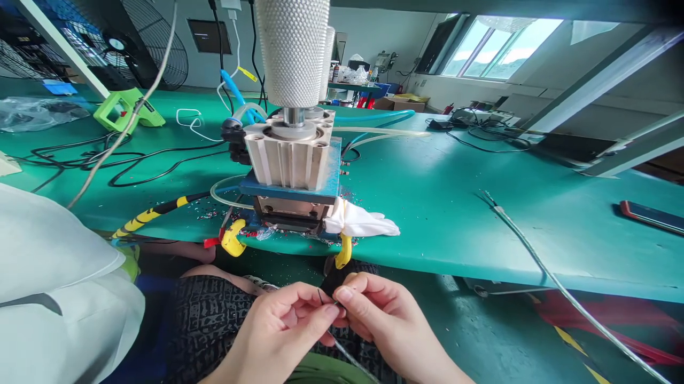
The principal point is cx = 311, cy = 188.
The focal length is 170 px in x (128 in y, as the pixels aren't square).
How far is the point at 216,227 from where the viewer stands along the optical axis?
30.5 centimetres

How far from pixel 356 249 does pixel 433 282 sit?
105.5 cm

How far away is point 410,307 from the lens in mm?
169

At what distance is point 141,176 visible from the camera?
0.375 metres

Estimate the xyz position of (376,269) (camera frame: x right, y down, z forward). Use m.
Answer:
(0.179, 0.299, 0.463)

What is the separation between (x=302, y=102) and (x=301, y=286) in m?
0.232

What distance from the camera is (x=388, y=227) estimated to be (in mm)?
223

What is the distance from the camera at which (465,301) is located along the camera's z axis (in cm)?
89.4

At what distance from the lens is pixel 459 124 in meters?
0.865

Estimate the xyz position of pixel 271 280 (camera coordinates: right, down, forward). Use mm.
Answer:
(-207, 631, 859)

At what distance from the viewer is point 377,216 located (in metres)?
0.299

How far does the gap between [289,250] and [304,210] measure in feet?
0.392

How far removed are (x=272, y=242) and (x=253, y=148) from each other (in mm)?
208

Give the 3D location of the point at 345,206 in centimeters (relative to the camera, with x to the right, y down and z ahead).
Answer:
(4.3, 3.0, 21.5)

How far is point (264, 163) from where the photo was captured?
11.7 centimetres

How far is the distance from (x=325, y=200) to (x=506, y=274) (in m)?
0.332

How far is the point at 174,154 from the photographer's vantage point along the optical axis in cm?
43.7
